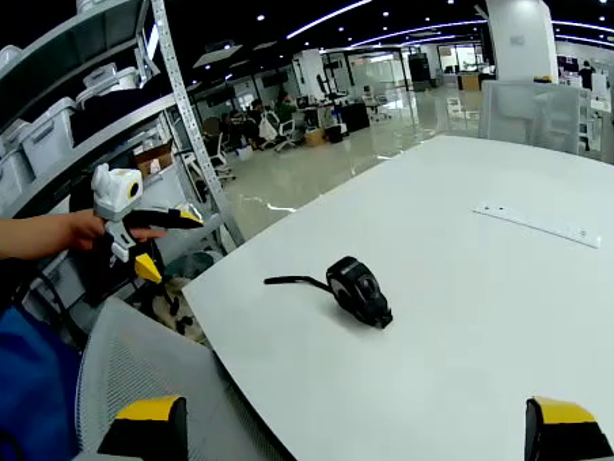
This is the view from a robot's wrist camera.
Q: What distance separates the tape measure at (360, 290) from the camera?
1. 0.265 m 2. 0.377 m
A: 2.
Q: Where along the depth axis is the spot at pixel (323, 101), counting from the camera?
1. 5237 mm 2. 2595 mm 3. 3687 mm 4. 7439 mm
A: 1.
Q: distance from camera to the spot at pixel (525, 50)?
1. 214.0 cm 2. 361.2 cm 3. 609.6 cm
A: 2.
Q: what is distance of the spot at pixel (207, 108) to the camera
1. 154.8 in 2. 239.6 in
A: 2.
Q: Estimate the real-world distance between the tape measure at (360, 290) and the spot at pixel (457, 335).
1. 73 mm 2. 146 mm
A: 2.
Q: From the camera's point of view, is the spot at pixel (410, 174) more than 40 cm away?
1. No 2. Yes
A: 2.
